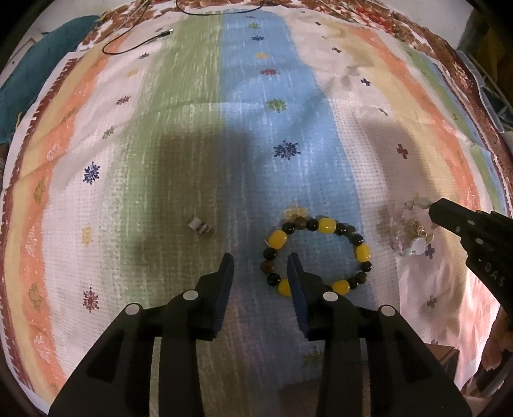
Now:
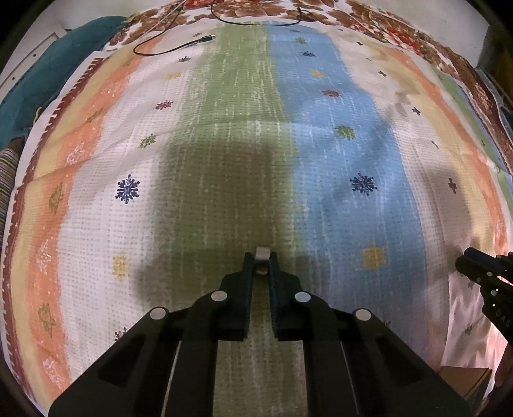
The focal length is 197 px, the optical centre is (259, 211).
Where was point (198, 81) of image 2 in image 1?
[152, 76]
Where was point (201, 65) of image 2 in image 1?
[157, 60]
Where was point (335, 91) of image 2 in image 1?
[274, 69]
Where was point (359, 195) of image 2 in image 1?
[280, 160]
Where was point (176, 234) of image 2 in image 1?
[125, 203]
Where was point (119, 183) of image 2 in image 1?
[85, 169]
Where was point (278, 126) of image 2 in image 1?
[209, 106]
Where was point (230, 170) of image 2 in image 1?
[166, 148]
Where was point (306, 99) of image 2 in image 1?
[242, 81]
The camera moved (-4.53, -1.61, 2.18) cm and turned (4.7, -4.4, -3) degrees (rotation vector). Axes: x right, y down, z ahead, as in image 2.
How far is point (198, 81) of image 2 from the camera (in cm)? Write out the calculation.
Match in image 1: (152, 76)
Lens distortion: too large to triangulate
Depth ≈ 19.0 cm
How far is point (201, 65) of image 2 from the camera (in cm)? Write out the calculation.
Match in image 1: (157, 60)
Lens distortion: too large to triangulate
Depth ≈ 20.5 cm
